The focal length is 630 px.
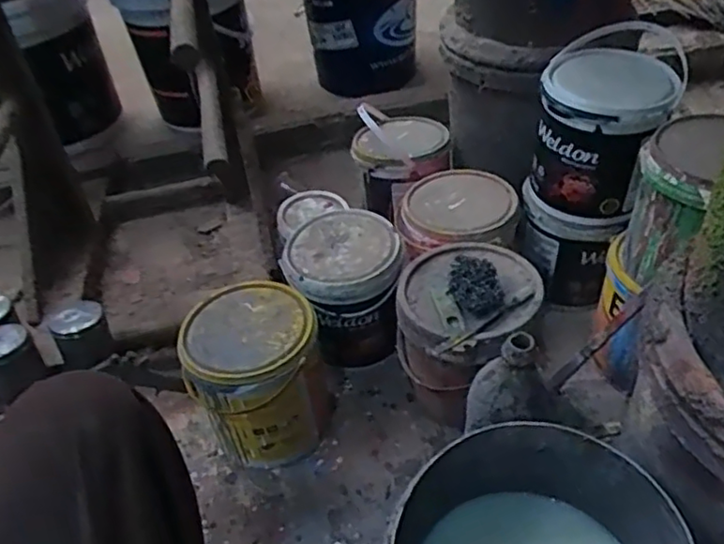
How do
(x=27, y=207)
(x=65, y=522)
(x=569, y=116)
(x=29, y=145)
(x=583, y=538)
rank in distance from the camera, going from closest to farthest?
(x=65, y=522) < (x=583, y=538) < (x=569, y=116) < (x=29, y=145) < (x=27, y=207)

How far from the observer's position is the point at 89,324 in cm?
92.0

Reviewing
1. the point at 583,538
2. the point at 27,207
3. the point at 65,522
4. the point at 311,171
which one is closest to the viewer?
the point at 65,522

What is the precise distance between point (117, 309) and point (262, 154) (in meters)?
0.553

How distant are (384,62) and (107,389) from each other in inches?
54.83

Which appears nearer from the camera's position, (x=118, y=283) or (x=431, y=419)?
(x=431, y=419)

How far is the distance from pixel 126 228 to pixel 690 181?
109.9 cm

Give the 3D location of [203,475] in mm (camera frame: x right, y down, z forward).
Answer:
(-228, 292, 901)

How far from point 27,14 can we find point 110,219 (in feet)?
1.391

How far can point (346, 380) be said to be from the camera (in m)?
1.009

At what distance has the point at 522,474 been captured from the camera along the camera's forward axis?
66.0cm

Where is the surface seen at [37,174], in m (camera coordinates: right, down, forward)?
(-0.639, -0.191, 1.235)

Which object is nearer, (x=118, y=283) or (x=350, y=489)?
(x=350, y=489)

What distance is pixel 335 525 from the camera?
2.722 feet

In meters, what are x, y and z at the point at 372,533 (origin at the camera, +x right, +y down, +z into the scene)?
(0.014, 0.340, 0.817)

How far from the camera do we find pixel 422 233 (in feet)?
3.150

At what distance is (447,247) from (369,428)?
0.960ft

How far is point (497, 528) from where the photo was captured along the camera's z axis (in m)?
0.653

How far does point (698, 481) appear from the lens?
568 millimetres

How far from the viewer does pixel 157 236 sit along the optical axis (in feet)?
4.454

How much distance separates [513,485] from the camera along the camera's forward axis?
0.669m

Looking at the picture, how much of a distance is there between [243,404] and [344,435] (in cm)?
20.2

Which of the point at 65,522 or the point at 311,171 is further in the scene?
the point at 311,171
